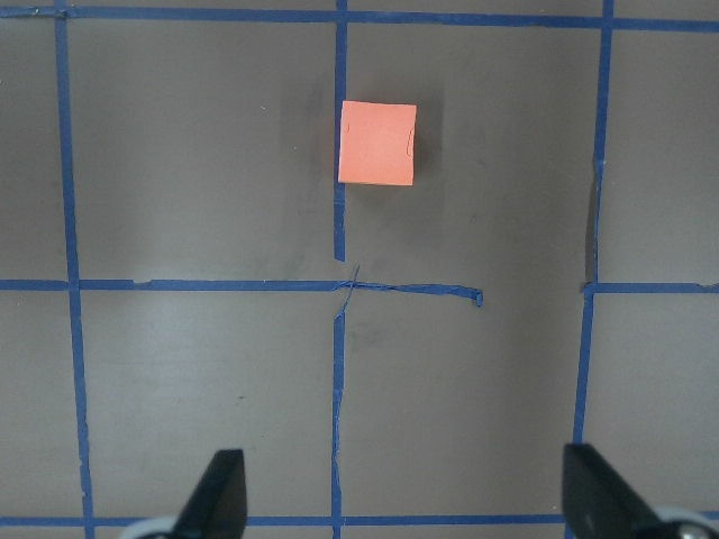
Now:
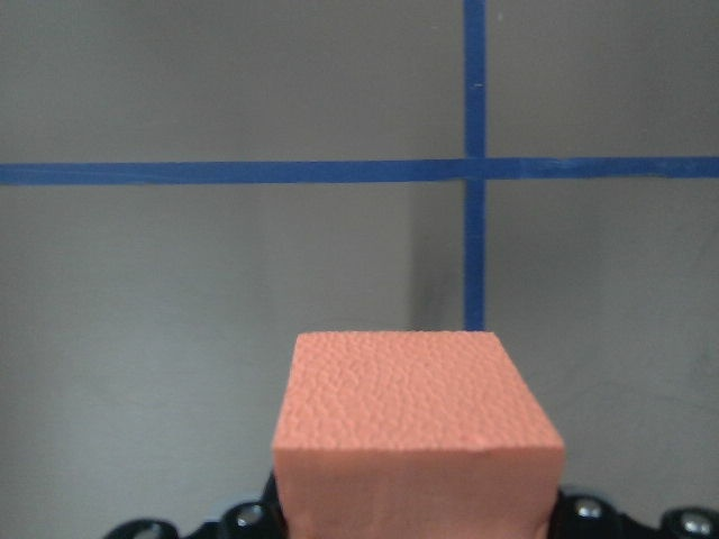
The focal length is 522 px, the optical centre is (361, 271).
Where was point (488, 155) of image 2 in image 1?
[348, 10]
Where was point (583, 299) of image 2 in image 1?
[401, 92]
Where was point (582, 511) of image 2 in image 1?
on the gripper
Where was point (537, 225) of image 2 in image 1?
[375, 49]
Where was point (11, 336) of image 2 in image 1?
[91, 105]
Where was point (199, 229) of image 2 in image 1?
[193, 47]
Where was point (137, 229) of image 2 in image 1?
[160, 46]
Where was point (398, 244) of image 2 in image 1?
[301, 58]
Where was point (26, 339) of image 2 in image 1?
[99, 107]
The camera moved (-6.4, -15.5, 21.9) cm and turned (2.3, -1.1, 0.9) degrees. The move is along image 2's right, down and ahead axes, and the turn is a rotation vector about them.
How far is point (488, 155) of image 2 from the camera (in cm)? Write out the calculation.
Same point in image 1: (348, 10)
Lens distortion: small
Corrected for the turn = (348, 10) rotated by (-2.3, 1.1, -0.9) degrees = (354, 36)
Disparity in x = 354 − 488 = -134 px
Pixels from centre = 354 − 361 = -7 px
Depth = (focal length × move right − pixels from centre × move ahead) / disparity = (522 × (-6.4) − (-7) × 21.9) / (-134) = (-3340.8 − (-153.3)) / (-134) = -3187.5 / (-134) = 23.8 cm
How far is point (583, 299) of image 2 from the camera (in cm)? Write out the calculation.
Same point in image 1: (401, 92)
Lens distortion: small
Corrected for the turn = (401, 92) rotated by (-2.3, 1.1, -0.9) degrees = (408, 114)
Disparity in y = 114 − 299 = -185 px
Pixels from centre = 114 − 271 = -157 px
Depth = (focal length × move down − pixels from centre × move ahead) / disparity = (522 × (-15.5) − (-157) × 21.9) / (-185) = (-8091 − (-3438.3)) / (-185) = -4652.7 / (-185) = 25.1 cm
